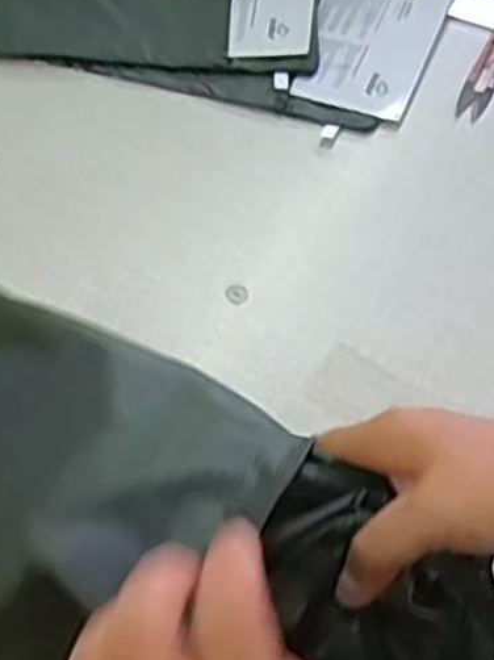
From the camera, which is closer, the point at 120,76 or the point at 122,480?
the point at 122,480

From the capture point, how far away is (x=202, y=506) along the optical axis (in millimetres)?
336

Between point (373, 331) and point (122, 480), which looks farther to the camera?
point (373, 331)

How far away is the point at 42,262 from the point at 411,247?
0.254 metres

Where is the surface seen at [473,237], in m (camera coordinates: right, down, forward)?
(0.158, -0.064, 0.651)

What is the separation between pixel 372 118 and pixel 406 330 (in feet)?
0.619

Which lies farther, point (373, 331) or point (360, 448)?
point (373, 331)

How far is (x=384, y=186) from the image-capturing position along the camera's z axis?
66.8cm

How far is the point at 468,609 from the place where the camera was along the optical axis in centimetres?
33.7

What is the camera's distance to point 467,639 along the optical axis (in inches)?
13.20

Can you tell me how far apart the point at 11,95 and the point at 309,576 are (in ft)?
1.618

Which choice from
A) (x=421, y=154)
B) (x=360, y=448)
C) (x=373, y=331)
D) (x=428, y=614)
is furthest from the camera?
(x=421, y=154)

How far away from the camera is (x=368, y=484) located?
370 millimetres

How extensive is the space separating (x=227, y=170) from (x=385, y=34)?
0.193m

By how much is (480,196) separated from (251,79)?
19.8cm

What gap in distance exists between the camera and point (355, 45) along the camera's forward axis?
74.5cm

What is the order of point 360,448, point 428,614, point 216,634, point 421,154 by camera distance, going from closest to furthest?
point 216,634 < point 428,614 < point 360,448 < point 421,154

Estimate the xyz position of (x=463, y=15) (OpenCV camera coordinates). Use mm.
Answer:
(177, -258, 774)

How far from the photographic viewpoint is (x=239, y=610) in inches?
10.26

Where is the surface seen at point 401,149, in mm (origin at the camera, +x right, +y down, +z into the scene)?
(114, -133, 691)

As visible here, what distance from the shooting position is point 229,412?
39.2 centimetres

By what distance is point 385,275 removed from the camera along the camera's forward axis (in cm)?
62.3

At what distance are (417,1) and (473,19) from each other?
0.160 feet
